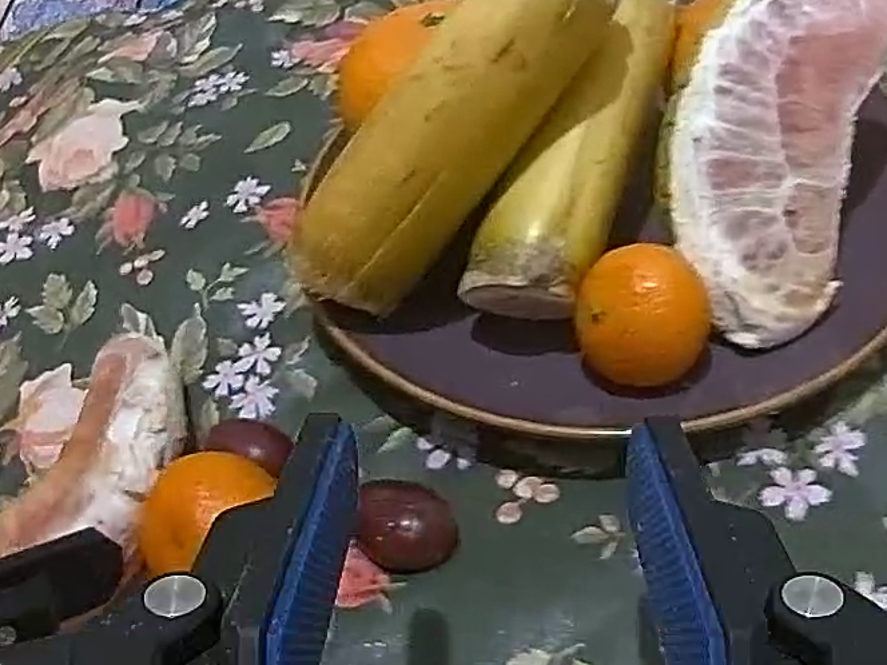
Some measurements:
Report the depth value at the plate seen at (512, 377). It's roughly 20.6 cm from the lens.
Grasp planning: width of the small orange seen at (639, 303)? Probably around 3.2 cm.
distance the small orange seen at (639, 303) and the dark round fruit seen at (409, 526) My estimate is 7.2 cm.
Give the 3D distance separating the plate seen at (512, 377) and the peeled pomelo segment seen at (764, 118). Close to 9.2 cm.
